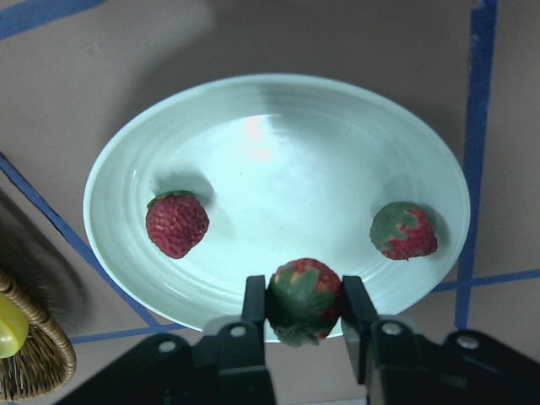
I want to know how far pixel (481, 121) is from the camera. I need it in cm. 18.5
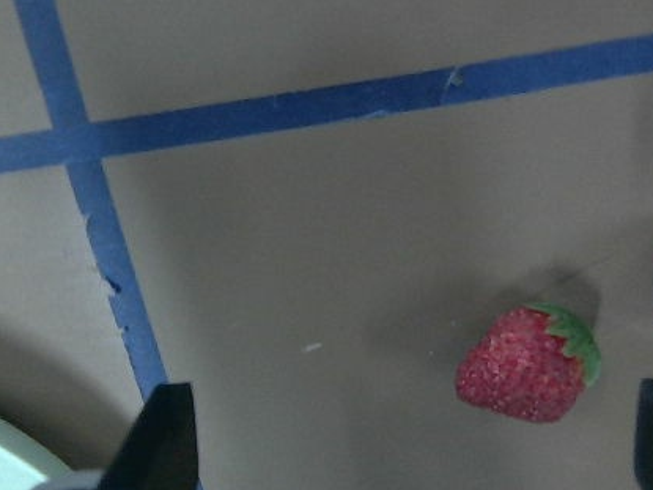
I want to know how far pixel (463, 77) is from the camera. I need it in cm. 18.3
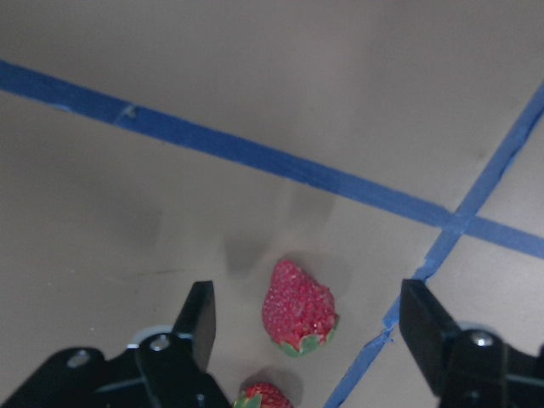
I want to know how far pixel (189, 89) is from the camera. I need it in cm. 13.2
